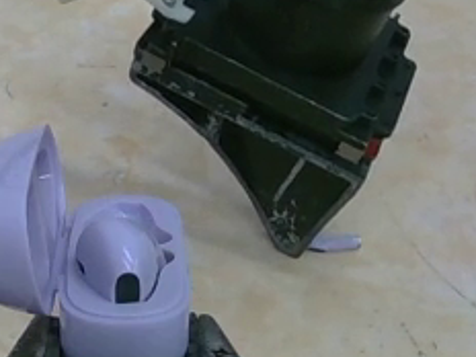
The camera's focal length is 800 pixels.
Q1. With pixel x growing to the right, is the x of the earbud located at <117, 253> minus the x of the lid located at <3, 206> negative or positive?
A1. positive

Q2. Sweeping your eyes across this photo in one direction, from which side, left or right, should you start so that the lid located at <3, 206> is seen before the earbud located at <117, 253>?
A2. left

